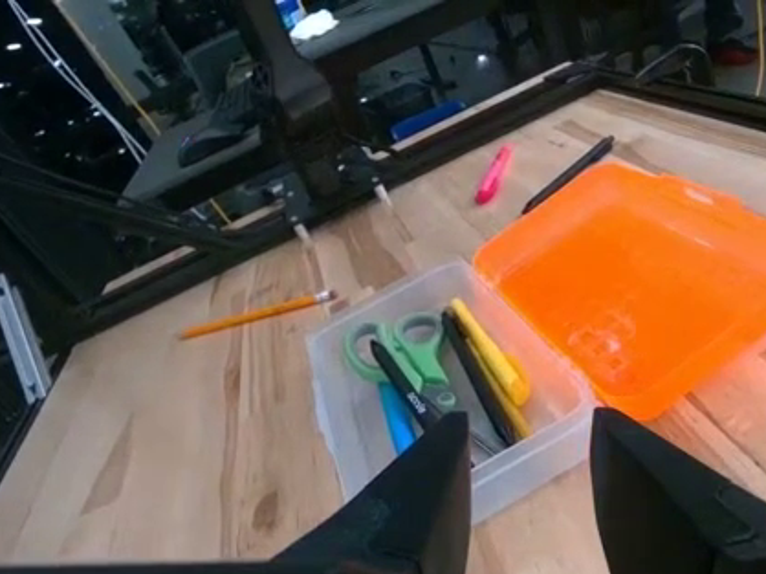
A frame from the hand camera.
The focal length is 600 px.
Horizontally speaking, is the lid @ 645,272 between the green-handled scissors @ 416,351 and the right edge of the image?
yes
If the green-handled scissors @ 416,351 shifted slightly right in the frame, would the horizontal distance between the green-handled scissors @ 416,351 and the lid @ 645,272 shrink?
yes
